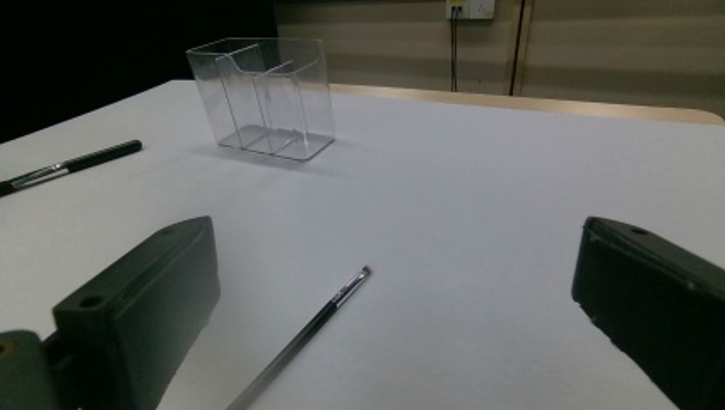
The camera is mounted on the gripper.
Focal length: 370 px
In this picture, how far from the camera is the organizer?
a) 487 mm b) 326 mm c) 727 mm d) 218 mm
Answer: b
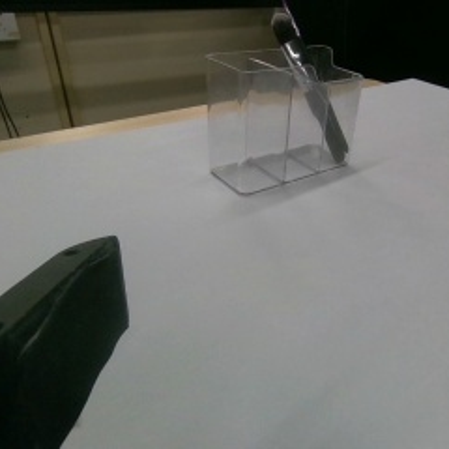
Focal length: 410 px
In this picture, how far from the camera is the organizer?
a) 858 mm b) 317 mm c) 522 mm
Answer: b
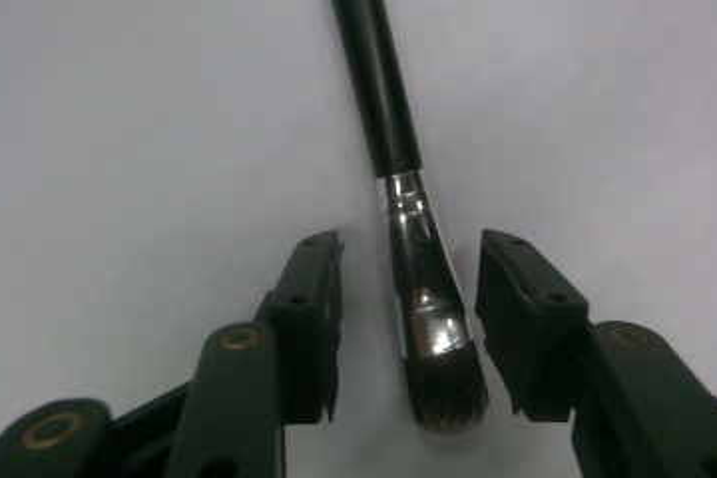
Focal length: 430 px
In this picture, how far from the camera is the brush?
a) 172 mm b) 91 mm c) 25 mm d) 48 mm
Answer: b
